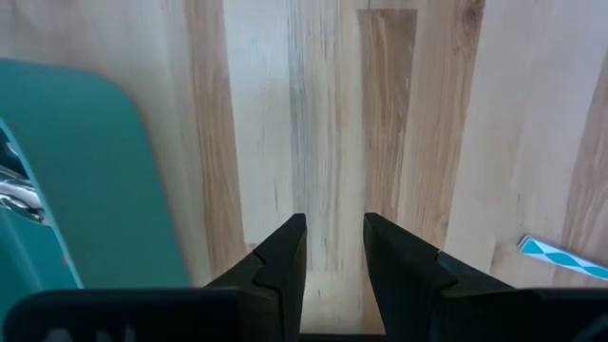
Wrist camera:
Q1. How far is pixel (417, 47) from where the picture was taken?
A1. 21.2 centimeters

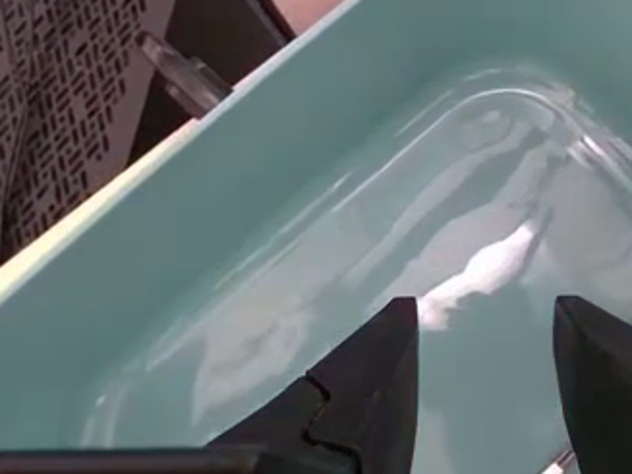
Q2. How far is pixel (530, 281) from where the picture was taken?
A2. 22.1 centimeters

